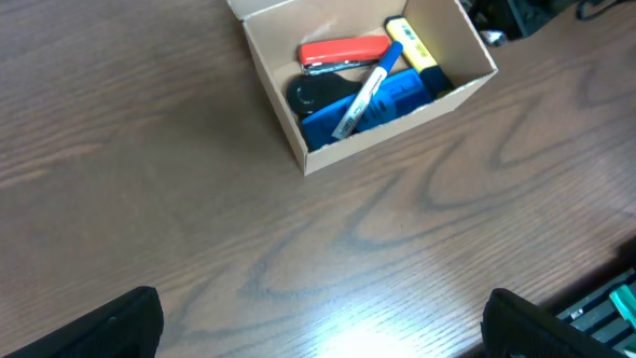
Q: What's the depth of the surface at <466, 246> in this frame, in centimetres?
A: 38.0 centimetres.
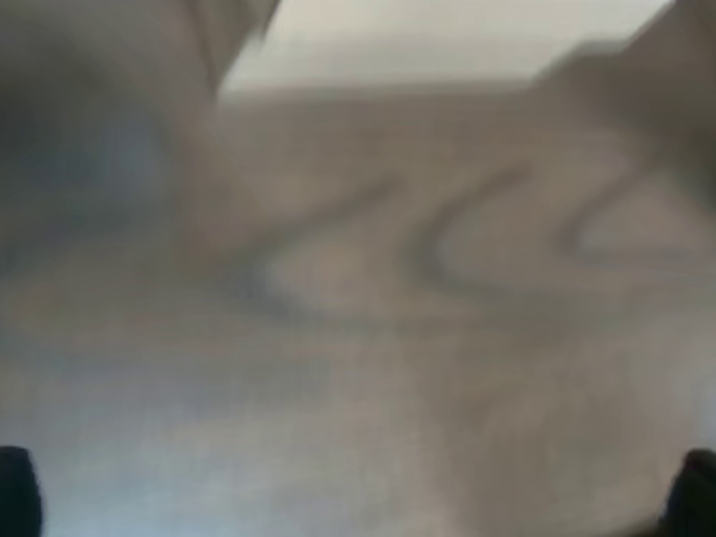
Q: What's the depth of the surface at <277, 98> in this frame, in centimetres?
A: 33.1 centimetres.
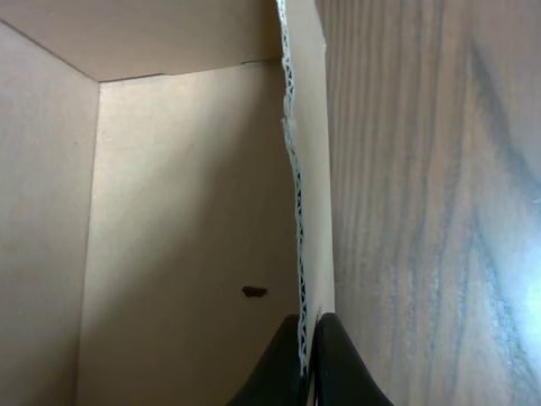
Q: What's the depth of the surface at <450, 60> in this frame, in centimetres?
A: 16.2 centimetres.
